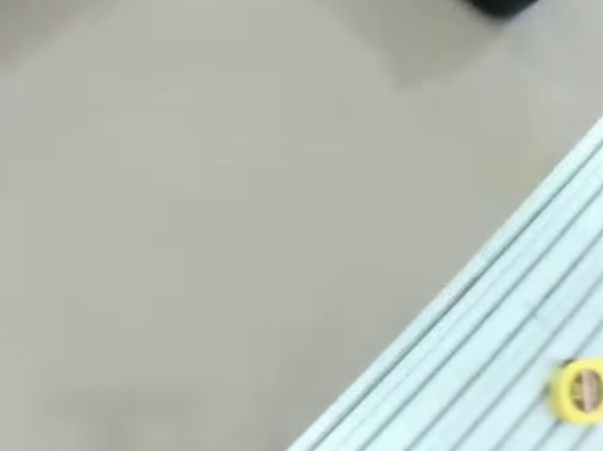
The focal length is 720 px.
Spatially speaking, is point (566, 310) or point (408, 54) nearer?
point (408, 54)

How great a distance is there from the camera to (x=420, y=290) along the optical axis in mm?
464

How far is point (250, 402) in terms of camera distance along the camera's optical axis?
1.396 ft

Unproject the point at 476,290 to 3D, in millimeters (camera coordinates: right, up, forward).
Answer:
(153, -55, 624)

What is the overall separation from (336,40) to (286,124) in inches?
2.86

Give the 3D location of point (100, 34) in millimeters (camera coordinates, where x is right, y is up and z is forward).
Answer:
(-130, 126, 452)

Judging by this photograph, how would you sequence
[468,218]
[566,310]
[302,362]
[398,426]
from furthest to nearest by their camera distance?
[566,310]
[398,426]
[468,218]
[302,362]

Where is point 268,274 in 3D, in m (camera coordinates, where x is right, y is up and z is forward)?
(-0.020, -0.030, 0.445)

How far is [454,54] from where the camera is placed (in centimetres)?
50.6

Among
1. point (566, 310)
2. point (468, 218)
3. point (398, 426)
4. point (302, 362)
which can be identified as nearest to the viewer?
point (302, 362)

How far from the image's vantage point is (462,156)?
1.611 ft

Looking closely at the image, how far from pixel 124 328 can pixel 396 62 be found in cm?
25.4

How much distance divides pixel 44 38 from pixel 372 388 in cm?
37.0

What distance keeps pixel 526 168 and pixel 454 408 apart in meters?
0.22

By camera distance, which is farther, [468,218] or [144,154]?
[468,218]

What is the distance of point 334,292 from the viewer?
45.1 centimetres

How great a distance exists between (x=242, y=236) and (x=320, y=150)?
0.251 ft

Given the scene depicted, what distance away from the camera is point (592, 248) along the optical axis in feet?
2.17

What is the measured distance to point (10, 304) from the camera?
0.41m

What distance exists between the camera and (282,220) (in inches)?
17.84

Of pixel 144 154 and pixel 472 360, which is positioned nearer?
pixel 144 154

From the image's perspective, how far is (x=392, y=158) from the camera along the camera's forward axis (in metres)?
0.48

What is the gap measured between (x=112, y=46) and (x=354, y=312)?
0.756 ft
